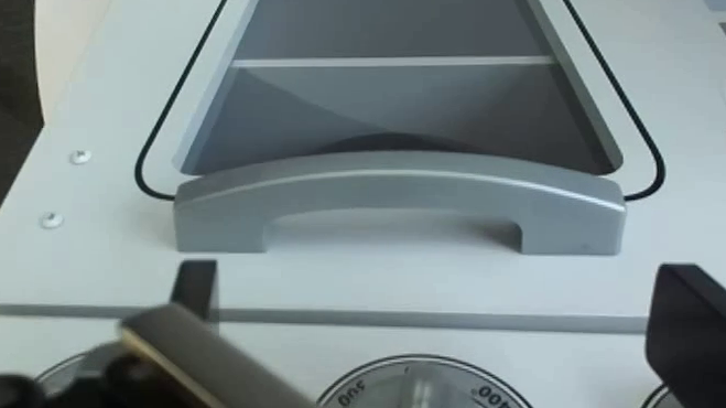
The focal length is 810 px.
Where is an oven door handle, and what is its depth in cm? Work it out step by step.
Pixel: (562, 203)
Edges: (174, 200), (625, 204)
Span in the image = sqrt((625 - 174)^2 + (204 - 200)^2) = 451 px
True span: about 12.1 cm
Distance from the camera = focal length * true span / span in the image = 810 * 12.1 / 451 = 21.7 cm
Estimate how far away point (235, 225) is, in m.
0.23
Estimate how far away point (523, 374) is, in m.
0.20
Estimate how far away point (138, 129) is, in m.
0.28
